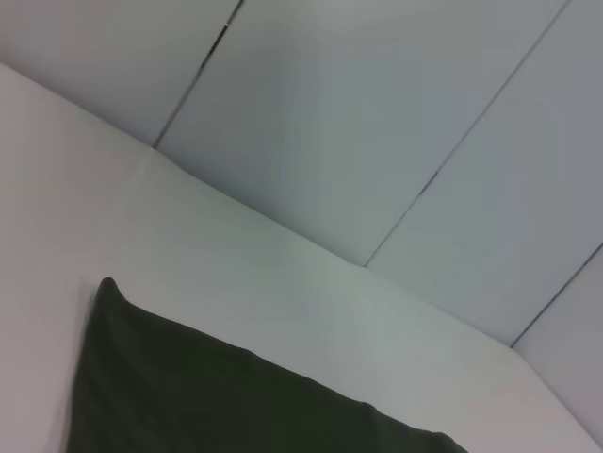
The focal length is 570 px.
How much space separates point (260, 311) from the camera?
0.584 meters

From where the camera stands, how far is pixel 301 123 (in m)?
0.840

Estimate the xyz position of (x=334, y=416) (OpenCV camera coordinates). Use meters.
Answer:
(0.034, 0.159, 0.490)

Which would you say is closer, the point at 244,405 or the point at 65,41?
the point at 244,405

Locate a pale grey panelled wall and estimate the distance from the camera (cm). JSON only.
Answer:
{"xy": [377, 113], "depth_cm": 85.2}

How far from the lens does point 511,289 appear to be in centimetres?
105.7

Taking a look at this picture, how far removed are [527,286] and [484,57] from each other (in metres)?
0.442

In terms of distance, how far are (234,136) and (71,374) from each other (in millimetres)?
532

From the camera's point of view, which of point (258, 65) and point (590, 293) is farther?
point (590, 293)

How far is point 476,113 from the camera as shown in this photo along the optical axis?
881 mm

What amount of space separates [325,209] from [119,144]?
1.067 ft

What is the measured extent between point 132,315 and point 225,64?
0.458 m

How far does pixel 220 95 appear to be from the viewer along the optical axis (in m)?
0.806

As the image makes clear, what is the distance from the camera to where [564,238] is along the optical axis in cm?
102.7

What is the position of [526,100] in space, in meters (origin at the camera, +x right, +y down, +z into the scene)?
(0.353, -0.198, 0.887)

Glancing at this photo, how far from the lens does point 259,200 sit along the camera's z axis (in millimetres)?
880

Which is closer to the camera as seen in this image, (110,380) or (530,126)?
(110,380)

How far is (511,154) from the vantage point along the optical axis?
3.034 feet
